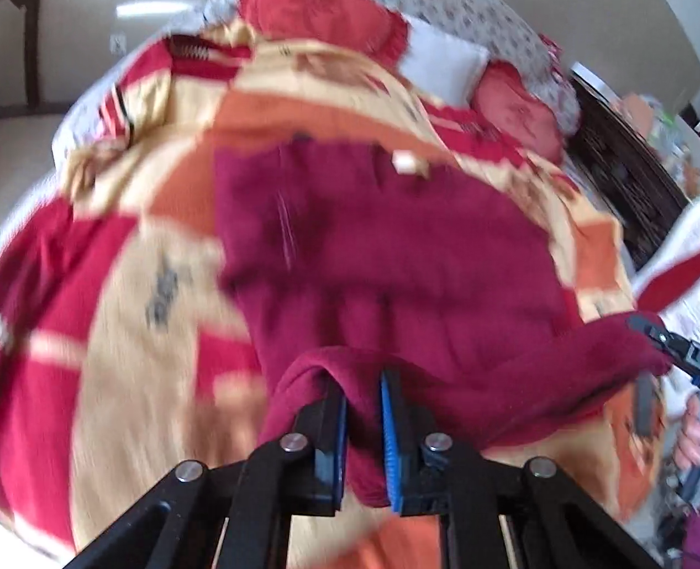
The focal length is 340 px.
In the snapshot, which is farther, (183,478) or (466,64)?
(466,64)

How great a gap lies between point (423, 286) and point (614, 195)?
1.286 m

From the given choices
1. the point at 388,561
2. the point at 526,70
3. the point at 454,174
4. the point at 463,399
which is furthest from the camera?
the point at 526,70

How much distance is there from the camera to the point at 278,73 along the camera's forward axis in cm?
41.7

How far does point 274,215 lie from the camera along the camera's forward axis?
278 millimetres

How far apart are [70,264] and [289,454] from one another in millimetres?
252

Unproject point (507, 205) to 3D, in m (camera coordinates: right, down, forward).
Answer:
(0.211, -0.107, 0.412)

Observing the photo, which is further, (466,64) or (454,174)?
(466,64)

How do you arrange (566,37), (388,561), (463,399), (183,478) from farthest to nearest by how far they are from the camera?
(566,37) → (388,561) → (463,399) → (183,478)

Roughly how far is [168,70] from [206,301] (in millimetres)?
322

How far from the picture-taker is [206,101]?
1.117 feet

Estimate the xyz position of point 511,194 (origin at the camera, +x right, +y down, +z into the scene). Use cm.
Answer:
(24.0, -13.6, 45.2)

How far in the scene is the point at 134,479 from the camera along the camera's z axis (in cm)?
15.6

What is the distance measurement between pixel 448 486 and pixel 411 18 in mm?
1036

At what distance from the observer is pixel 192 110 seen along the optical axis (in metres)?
0.331

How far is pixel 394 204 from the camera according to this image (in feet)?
1.162

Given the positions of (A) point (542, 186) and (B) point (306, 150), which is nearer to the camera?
(B) point (306, 150)

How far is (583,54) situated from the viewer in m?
1.054

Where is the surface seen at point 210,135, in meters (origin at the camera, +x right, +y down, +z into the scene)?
(-0.154, -0.164, 0.325)

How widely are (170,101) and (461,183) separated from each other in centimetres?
37.8

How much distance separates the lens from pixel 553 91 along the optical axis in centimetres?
94.9

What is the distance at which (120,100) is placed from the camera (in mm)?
298

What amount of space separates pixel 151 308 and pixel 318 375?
0.171 m
